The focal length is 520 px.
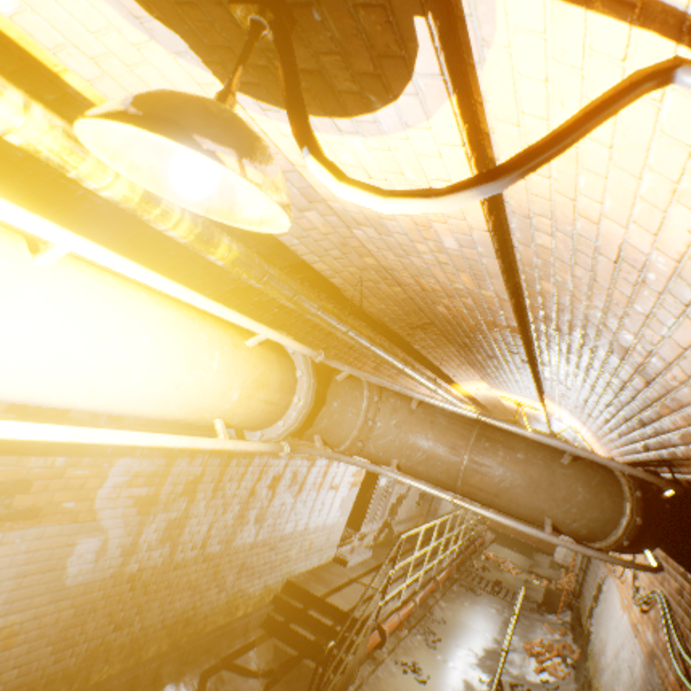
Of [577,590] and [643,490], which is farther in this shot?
[577,590]

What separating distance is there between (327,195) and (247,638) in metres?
6.61

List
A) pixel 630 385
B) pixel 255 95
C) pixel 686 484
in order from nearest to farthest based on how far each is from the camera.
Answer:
pixel 255 95 → pixel 630 385 → pixel 686 484

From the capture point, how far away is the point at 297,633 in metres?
7.31

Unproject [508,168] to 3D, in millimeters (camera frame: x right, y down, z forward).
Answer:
(288, -313, 878)

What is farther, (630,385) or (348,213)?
(630,385)

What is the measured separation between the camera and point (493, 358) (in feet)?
17.0

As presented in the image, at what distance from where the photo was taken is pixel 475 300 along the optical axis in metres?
3.22

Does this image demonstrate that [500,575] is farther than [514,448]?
Yes

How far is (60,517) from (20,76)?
10.7ft

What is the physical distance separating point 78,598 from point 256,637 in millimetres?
3403

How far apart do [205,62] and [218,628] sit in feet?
21.9

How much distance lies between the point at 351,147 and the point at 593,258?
3.39ft

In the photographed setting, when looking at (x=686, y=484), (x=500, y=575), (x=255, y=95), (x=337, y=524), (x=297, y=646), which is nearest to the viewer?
(x=255, y=95)

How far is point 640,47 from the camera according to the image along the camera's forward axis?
3.06 feet

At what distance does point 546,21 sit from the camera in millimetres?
1035

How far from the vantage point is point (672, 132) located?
1.06 metres

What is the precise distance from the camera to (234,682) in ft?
20.8

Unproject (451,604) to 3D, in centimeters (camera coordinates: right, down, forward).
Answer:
(259, 618, 1262)

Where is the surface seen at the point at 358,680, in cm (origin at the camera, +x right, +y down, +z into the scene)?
(21, 478, 768)

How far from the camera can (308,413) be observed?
267 cm

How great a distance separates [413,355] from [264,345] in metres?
4.16

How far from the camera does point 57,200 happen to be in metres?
2.47
